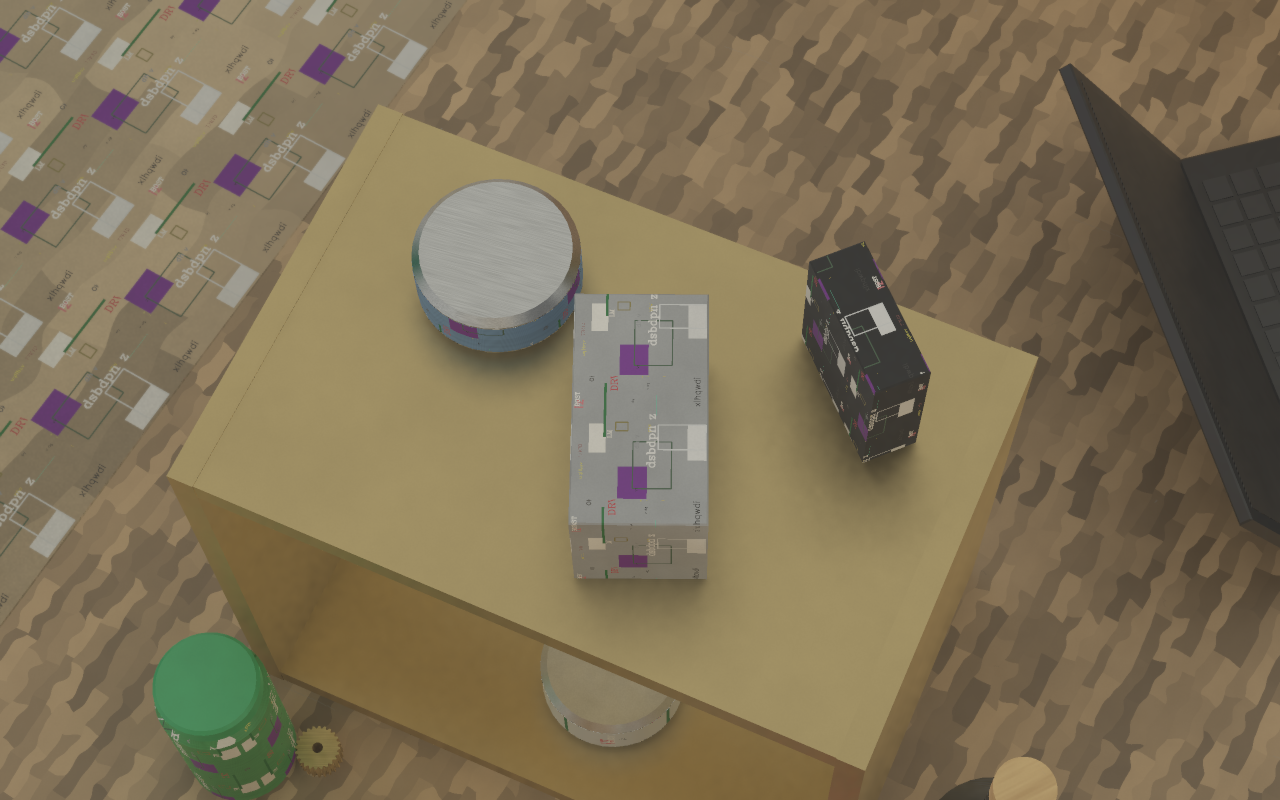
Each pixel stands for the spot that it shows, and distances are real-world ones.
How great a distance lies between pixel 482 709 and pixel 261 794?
13.9 centimetres

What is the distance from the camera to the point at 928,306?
5.158 ft

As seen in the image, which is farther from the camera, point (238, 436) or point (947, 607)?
point (947, 607)

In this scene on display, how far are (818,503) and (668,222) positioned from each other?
17.3 cm

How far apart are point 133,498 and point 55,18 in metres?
1.321

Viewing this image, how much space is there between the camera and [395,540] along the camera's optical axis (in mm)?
1184

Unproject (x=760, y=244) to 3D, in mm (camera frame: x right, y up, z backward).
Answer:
(79, 102, -1593)

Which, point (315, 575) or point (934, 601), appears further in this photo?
point (315, 575)

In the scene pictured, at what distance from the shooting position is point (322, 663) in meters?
1.461

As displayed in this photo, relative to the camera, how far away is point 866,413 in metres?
1.152

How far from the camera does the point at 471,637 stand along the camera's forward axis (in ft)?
4.812

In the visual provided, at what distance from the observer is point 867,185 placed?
1610 millimetres

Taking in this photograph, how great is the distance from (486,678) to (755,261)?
35.2cm

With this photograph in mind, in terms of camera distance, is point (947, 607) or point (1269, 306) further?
point (1269, 306)

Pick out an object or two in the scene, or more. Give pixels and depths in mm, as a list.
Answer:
- jar [224, 716]: 1327 mm
- can [497, 265]: 1207 mm

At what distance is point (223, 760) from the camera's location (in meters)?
1.361

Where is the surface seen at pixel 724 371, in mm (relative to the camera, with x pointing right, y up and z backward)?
(42, 14, -1219)

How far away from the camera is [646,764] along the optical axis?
4.699 ft
